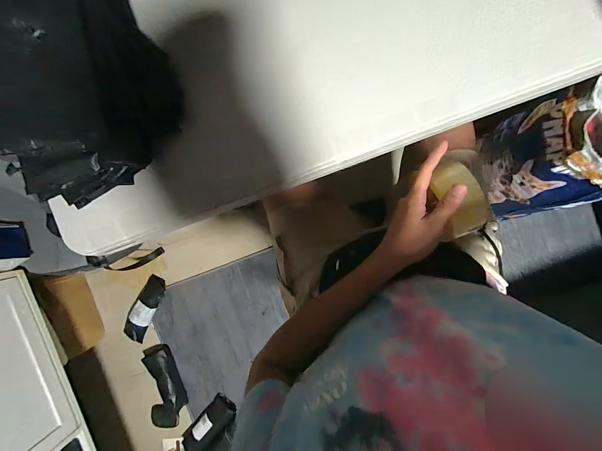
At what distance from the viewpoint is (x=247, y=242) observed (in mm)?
1192

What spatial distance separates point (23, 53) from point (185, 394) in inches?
52.53

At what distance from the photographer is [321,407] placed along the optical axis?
0.806 ft

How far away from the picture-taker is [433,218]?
1.100 feet

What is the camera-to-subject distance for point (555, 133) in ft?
1.89

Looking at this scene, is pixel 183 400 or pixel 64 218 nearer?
pixel 64 218

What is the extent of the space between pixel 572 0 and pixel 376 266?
378 mm

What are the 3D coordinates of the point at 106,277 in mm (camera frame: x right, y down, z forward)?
(-873, 236, 1207)

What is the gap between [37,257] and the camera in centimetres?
101.9

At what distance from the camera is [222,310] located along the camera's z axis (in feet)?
3.91

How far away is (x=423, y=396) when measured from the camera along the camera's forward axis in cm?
22.3

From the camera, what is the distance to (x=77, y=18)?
296mm

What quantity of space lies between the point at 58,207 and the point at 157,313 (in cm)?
94.0

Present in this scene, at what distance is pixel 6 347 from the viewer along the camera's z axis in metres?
0.85

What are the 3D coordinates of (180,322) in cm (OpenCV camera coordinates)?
(-53.9, 43.5, 120.5)

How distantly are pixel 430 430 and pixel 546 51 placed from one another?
1.436ft

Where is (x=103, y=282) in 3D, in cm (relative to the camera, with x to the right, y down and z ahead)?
(-89.9, 25.9, 121.9)

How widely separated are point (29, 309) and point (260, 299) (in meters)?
0.78

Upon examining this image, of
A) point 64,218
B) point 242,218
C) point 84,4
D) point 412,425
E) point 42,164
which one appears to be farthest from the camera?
point 242,218

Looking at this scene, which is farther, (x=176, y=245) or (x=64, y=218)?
(x=176, y=245)

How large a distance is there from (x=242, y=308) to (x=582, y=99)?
1.20m

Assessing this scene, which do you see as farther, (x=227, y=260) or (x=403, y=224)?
(x=227, y=260)

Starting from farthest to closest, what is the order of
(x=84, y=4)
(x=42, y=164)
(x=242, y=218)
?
1. (x=242, y=218)
2. (x=42, y=164)
3. (x=84, y=4)
